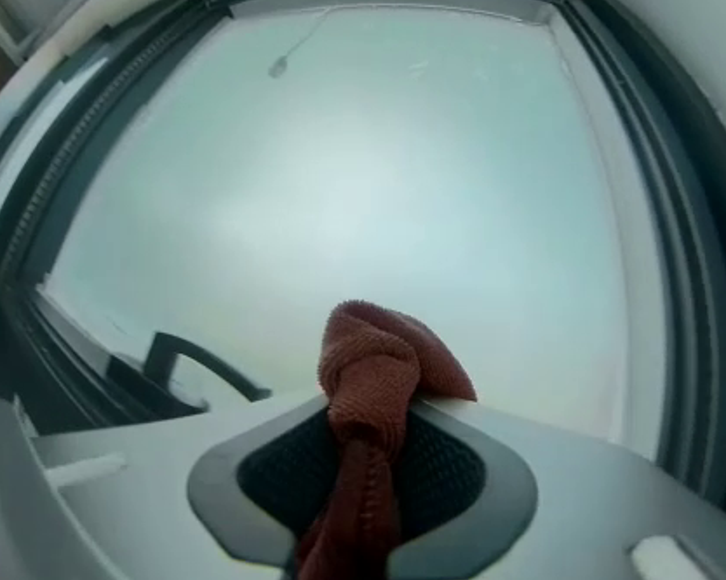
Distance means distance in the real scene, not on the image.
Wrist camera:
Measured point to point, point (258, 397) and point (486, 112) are 0.359 meters apart.
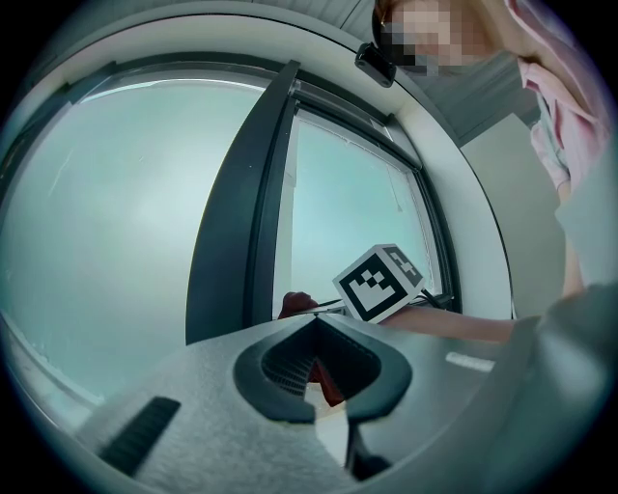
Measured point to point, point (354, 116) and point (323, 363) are 0.798 meters apart.
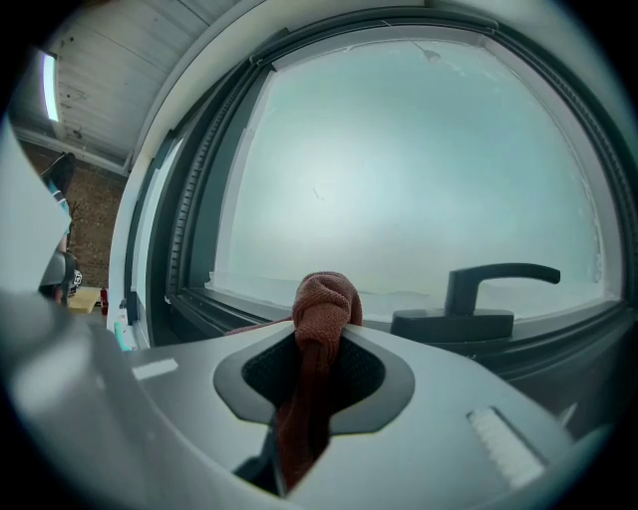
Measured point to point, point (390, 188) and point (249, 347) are 0.197 meters apart.
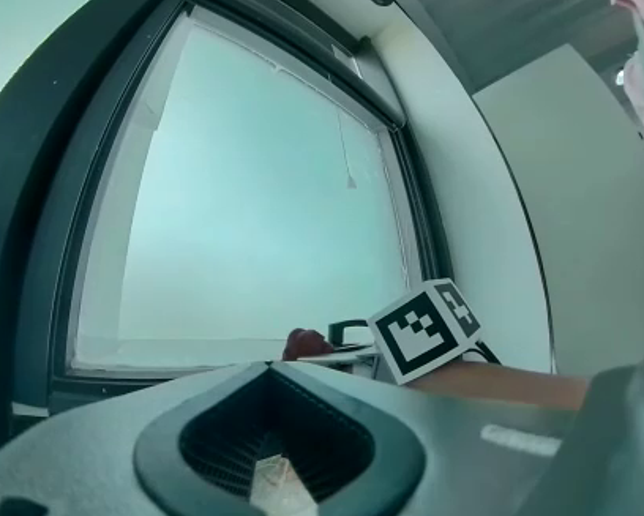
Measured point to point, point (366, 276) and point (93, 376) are 0.542 meters apart.
